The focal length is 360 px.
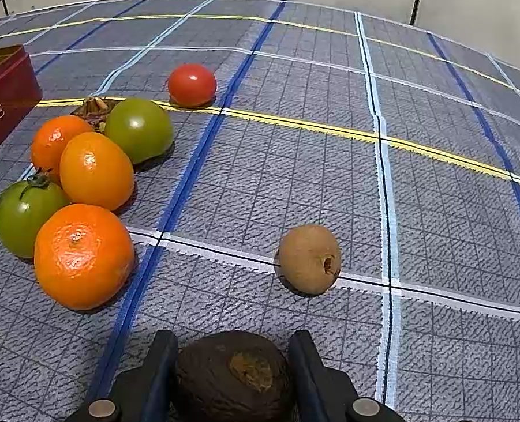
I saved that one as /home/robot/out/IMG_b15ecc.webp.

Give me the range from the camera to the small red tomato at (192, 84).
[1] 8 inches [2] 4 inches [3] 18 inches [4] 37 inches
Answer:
1
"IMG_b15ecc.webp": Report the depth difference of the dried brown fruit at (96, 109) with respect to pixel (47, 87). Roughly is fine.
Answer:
-3 inches
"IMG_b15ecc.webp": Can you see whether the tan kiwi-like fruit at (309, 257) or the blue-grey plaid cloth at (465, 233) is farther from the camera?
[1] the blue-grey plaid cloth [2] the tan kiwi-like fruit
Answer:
1
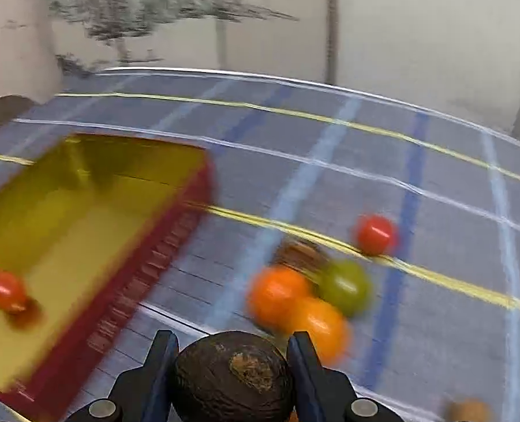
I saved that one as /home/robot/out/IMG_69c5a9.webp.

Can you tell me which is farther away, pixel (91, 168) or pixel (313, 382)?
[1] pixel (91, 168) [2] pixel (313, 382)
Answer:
1
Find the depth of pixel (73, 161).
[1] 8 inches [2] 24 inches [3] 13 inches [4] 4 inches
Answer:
3
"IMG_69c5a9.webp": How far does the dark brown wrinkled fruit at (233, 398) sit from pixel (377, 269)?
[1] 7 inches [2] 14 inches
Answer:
1
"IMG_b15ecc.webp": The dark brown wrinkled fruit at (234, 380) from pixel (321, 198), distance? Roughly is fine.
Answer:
4 inches
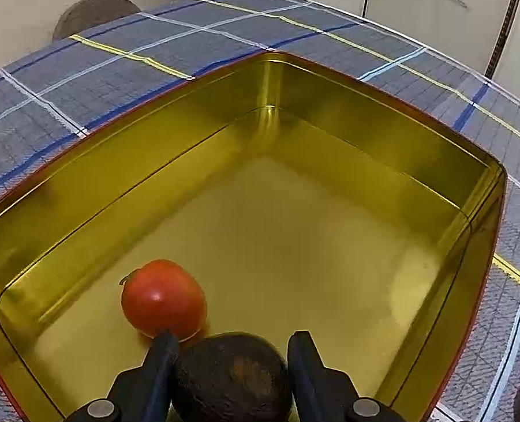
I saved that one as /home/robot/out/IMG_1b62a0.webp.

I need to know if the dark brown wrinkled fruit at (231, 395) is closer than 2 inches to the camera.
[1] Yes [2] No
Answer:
2
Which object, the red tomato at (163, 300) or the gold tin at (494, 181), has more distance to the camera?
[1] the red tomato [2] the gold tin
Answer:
2
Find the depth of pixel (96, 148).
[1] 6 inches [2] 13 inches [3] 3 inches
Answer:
1
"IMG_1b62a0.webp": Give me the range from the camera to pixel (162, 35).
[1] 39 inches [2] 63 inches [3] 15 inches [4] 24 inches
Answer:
3
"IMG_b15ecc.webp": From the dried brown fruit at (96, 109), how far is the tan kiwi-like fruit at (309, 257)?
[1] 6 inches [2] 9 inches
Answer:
1
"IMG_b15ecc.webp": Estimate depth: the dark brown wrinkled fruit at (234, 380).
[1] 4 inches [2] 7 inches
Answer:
1
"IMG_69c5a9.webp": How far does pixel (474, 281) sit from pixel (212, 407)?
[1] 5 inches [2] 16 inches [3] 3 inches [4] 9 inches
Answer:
4
